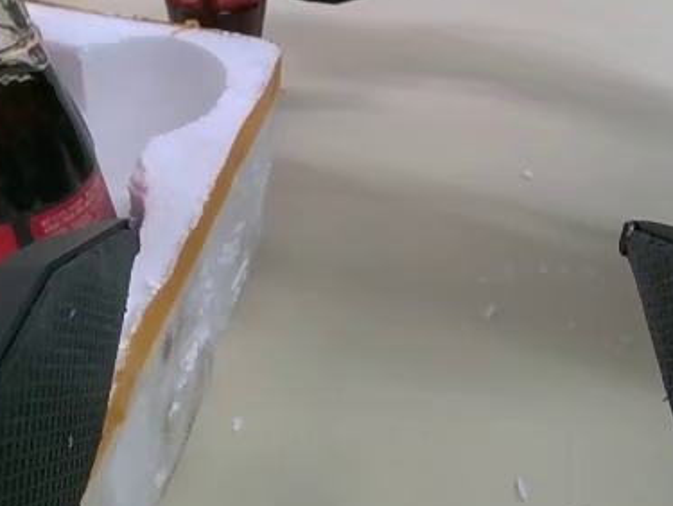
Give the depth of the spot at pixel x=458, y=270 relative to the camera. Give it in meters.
Around 0.334 m.
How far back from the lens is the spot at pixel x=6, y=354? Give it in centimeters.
About 6.4 cm.
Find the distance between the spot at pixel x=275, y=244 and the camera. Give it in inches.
13.4 in or so.
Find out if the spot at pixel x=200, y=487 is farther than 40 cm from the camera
No.
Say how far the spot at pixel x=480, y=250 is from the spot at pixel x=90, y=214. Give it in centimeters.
Just about 20.1 cm.
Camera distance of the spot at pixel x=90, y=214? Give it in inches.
The depth is 7.9 in.
